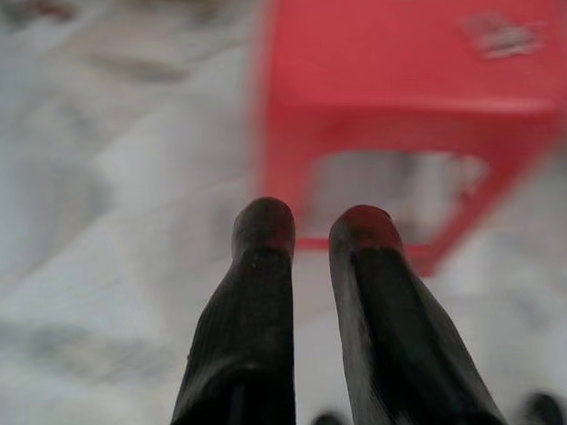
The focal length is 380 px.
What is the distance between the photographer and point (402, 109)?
27.4 cm

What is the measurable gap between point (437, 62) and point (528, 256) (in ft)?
2.156

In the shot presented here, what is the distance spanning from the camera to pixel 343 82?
0.280 metres

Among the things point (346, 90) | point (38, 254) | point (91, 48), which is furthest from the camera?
point (91, 48)

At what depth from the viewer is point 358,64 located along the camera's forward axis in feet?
0.937

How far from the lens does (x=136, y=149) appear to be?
77.9 cm

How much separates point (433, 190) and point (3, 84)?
38.31 inches

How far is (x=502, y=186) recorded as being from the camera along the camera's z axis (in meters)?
0.346

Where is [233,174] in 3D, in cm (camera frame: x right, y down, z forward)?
(-10.2, -7.7, 77.1)

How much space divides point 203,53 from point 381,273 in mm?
878

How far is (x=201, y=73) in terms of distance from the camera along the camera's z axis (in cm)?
82.3

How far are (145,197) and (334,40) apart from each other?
573 mm

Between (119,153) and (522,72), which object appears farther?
(119,153)

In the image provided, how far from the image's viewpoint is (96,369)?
0.596 metres

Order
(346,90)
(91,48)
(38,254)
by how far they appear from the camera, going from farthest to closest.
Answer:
(91,48)
(38,254)
(346,90)

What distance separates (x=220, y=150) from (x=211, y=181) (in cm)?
7.0

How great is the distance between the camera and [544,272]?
0.757 meters

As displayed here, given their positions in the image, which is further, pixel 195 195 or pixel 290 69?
pixel 195 195

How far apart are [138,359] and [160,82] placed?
0.571 m

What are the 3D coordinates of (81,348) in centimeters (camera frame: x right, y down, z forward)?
(-33.5, 22.6, 61.4)

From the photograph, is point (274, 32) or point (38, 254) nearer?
point (274, 32)

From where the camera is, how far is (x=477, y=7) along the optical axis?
0.304 meters

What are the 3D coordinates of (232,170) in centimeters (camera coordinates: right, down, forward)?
(-10.5, -8.7, 77.3)
